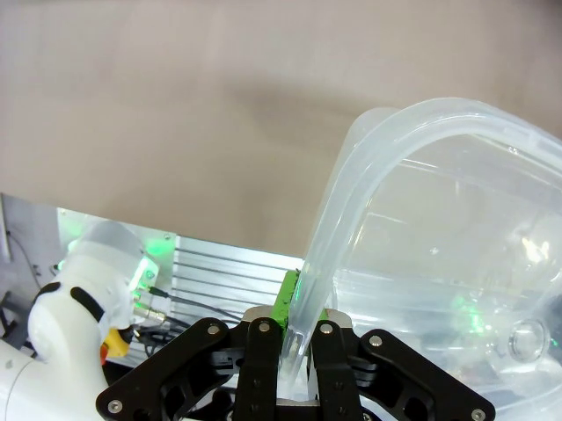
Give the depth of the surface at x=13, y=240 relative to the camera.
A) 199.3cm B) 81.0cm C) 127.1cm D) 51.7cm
C
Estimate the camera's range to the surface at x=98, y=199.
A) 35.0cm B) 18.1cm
A
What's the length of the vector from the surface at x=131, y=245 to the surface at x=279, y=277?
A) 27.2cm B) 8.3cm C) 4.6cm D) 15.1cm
A
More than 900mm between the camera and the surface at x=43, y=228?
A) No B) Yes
B
